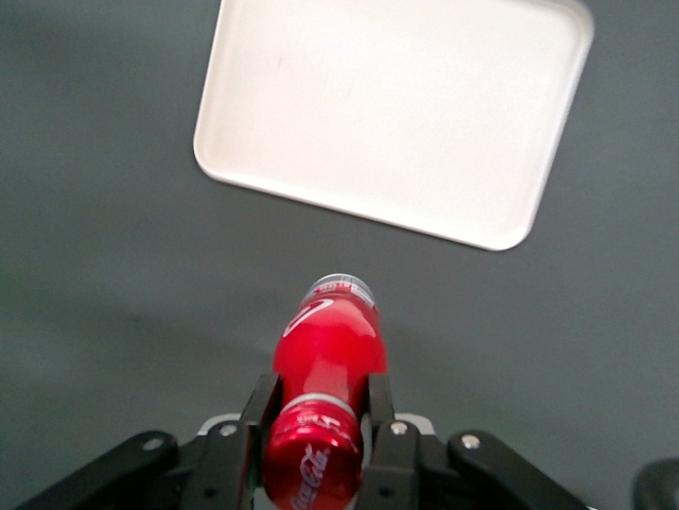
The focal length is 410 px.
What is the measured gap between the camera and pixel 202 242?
46.3cm

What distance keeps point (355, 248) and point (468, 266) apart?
5.23 inches

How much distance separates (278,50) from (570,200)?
1.204 ft

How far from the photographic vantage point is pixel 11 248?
1.504 feet

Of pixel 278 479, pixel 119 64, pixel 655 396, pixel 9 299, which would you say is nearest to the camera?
pixel 278 479

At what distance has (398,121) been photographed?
0.449 m

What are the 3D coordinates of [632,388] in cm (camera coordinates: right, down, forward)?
(35.9, 16.5, 50.4)

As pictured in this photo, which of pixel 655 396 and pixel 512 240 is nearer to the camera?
pixel 512 240

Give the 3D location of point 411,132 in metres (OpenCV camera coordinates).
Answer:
(0.074, -0.136, 0.451)

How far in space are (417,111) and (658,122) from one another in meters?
0.275

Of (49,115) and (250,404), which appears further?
(49,115)

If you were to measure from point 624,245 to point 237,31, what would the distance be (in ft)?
1.642

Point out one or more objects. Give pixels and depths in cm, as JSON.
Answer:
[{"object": "pale pinkish-white tray", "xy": [395, 112], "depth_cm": 44.8}, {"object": "bottle", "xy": [331, 356], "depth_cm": 15.8}]

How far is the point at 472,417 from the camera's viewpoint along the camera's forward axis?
0.503 meters

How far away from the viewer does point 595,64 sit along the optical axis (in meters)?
0.446

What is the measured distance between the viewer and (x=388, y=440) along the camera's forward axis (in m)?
0.104

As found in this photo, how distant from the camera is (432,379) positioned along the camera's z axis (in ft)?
1.624

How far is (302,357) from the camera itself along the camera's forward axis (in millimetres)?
159
